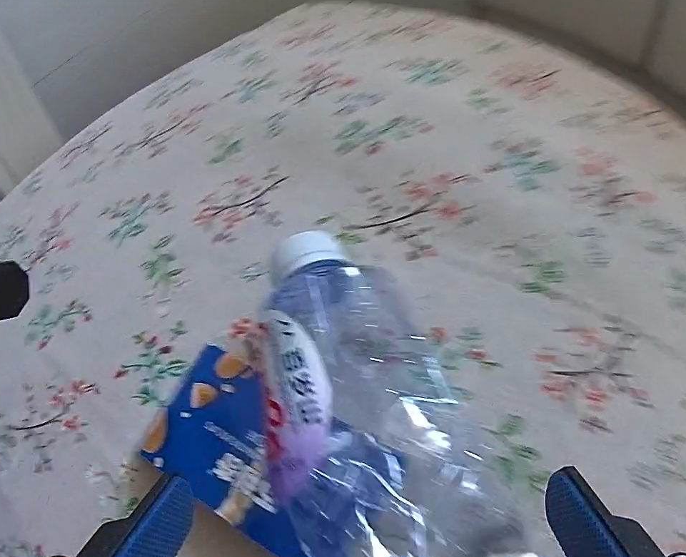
Query: Next, the distance between the surface at 684,54 and the surface at 235,349.
Result: about 85.3 centimetres
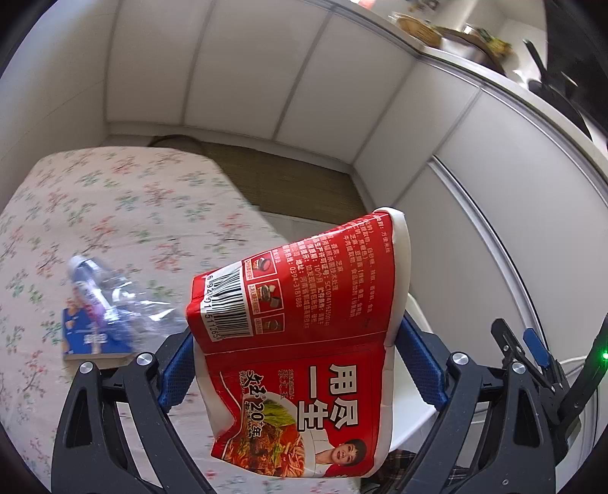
Query: Next, the distance between the surface at 387,57 and the surface at 318,56.
Result: about 27.5 centimetres
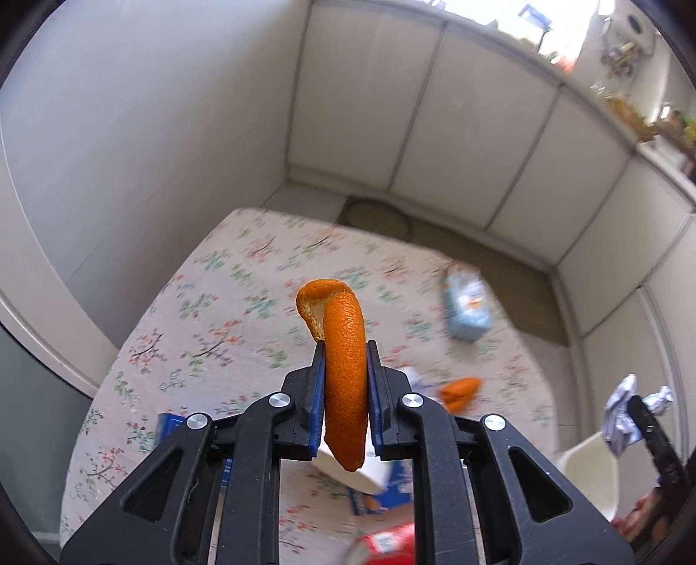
Query: Next, the distance between the surface at 379,473 and the surface at 511,335.
Result: about 30.7 centimetres
